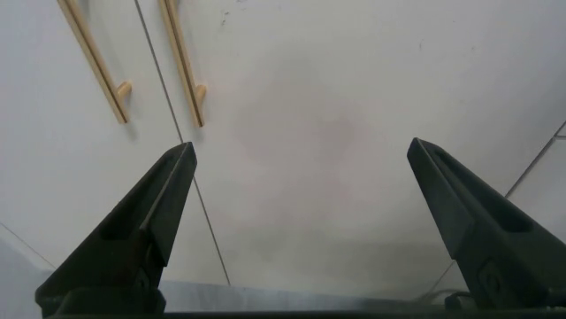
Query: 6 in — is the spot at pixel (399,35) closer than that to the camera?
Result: No
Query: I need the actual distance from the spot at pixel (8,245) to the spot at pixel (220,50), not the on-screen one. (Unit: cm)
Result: 61.3 cm
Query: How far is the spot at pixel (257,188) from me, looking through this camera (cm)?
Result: 37.6 cm
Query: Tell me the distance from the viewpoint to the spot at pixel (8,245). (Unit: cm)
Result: 53.7 cm
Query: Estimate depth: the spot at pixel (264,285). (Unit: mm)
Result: 624 mm
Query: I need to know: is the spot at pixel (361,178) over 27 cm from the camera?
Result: Yes
